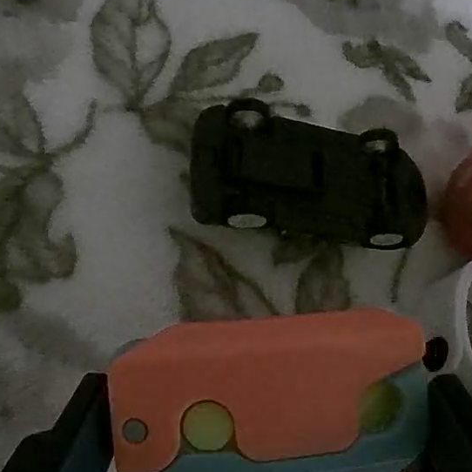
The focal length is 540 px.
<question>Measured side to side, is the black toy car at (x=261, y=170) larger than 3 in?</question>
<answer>No.</answer>
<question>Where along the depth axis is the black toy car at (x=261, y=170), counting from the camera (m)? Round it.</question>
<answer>0.14 m or so.</answer>
